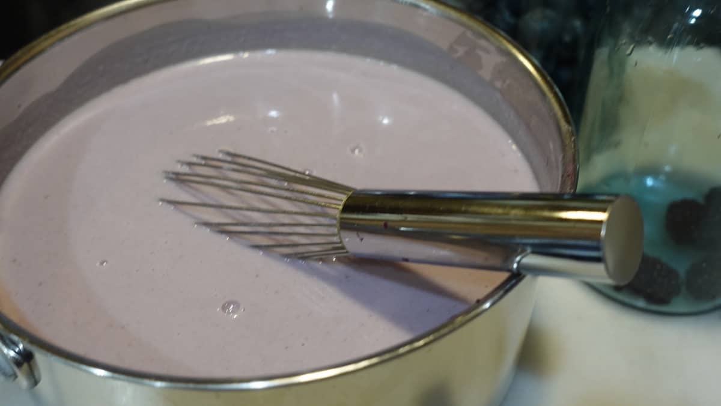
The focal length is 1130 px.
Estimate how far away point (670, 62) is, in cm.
55.8
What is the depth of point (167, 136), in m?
0.61
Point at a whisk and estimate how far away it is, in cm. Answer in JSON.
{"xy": [410, 222], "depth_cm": 44.2}
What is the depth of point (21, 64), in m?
0.56
